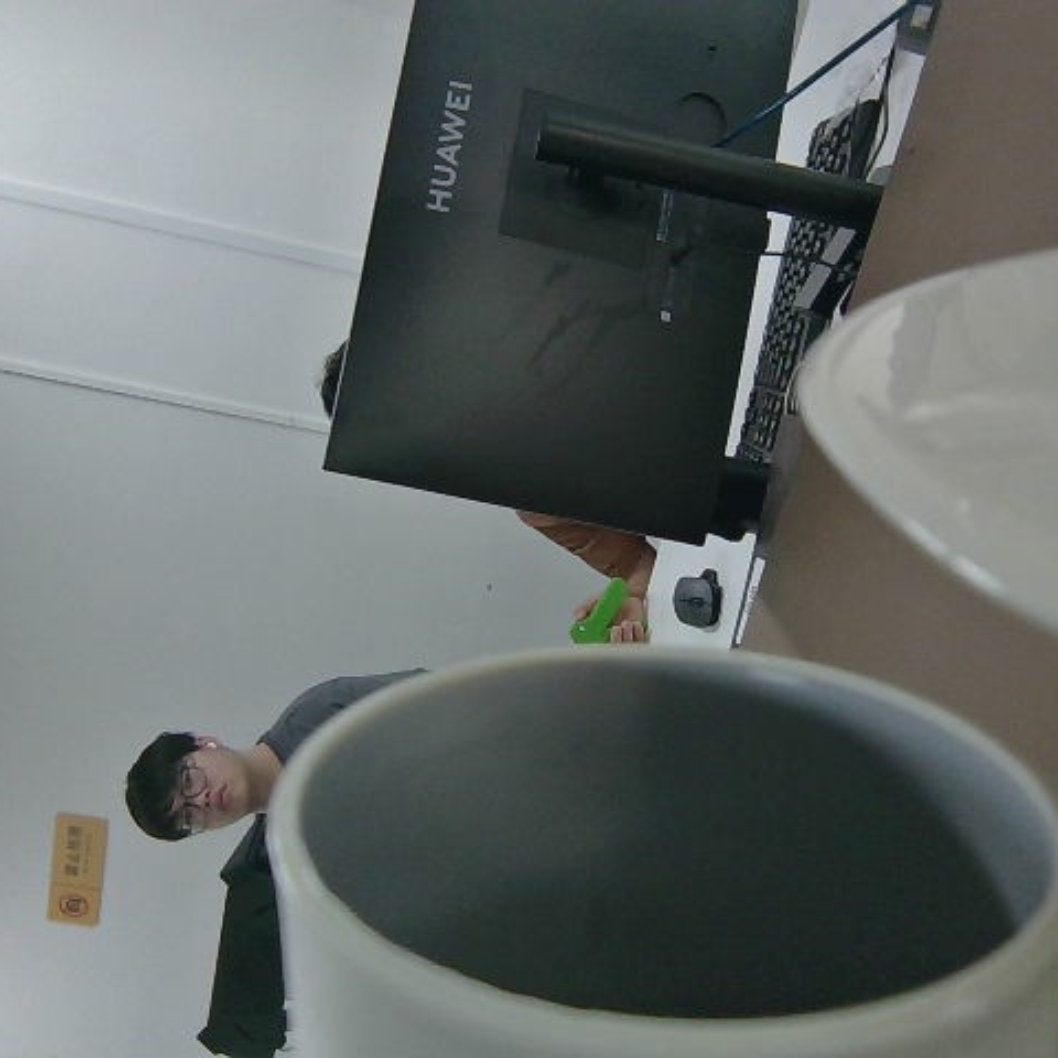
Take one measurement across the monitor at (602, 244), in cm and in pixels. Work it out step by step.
True size ≈ 31.1 cm
Edges: (378, 200), (754, 274)
Size in the image = √((754 - 378)² + (274 - 200)²) = 383 px
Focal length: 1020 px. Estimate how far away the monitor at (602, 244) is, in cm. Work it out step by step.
Distance from the camera = focal length · true size / size in the image = 1020 · 31.1 / 383 = 82.8 cm
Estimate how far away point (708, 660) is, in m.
0.146
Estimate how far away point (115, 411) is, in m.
2.589
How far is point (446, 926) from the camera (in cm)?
13.8
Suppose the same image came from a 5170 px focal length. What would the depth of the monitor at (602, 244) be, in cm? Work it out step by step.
Distance from the camera = focal length · true size / size in the image = 5170 · 31.1 / 383 = 419.8 cm
